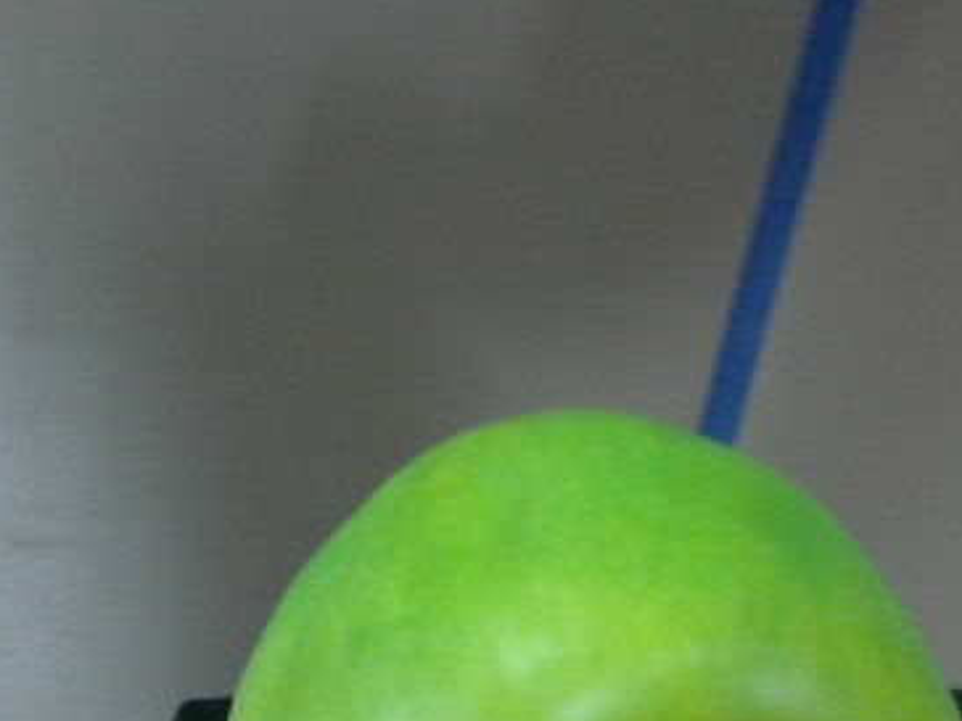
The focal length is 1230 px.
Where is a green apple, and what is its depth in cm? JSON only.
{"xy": [588, 677], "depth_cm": 13.9}
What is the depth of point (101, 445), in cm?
25.0
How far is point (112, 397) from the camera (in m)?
0.247
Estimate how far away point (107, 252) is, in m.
0.239
